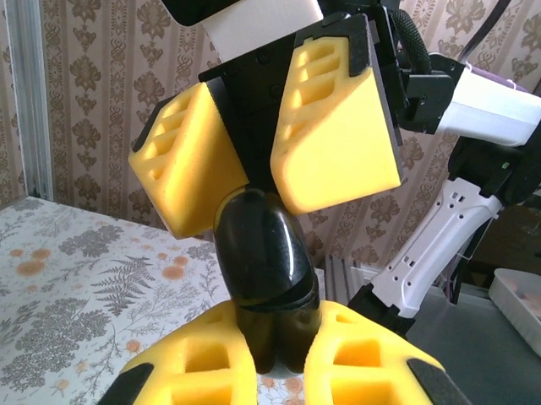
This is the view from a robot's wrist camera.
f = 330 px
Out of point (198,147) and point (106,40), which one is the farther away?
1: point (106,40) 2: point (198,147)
1

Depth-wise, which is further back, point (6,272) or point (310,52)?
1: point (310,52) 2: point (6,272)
2

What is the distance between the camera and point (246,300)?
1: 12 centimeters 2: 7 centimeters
2

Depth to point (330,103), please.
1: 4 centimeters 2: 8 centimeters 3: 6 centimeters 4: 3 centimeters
2

